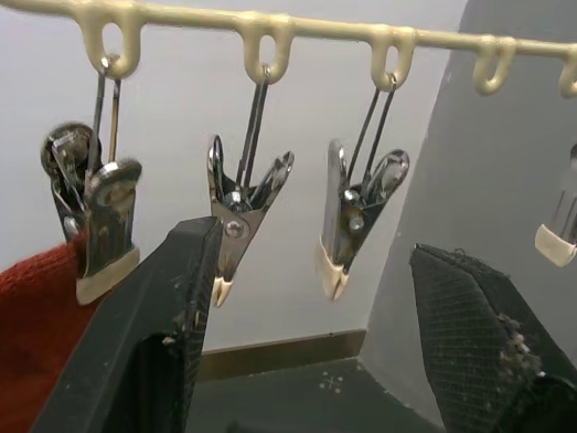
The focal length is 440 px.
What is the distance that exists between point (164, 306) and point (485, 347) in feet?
0.174

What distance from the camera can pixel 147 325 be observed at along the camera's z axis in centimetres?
6.5

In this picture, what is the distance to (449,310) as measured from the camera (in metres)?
0.086

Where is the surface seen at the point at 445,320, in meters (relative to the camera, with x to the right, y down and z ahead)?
(0.031, 0.021, 0.087)

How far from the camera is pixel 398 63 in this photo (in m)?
0.208

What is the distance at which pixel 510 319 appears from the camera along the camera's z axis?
7.1cm

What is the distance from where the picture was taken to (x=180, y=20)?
0.163 m

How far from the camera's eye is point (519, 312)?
0.240 ft

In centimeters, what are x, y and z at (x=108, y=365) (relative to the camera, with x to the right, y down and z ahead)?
(-2.5, 2.1, 6.0)

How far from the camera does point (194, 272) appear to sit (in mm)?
75

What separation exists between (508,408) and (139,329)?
5.7 centimetres

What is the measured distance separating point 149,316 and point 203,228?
0.029 metres

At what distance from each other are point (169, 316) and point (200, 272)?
0.039 ft

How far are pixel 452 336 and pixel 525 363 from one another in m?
0.019

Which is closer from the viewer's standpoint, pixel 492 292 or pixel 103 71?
pixel 492 292

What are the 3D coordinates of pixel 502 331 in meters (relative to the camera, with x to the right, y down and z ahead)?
(0.035, 0.019, 0.070)

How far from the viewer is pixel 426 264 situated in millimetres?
101

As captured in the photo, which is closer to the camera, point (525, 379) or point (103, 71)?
point (525, 379)

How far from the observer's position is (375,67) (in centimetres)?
20.4

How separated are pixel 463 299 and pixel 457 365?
0.012 metres
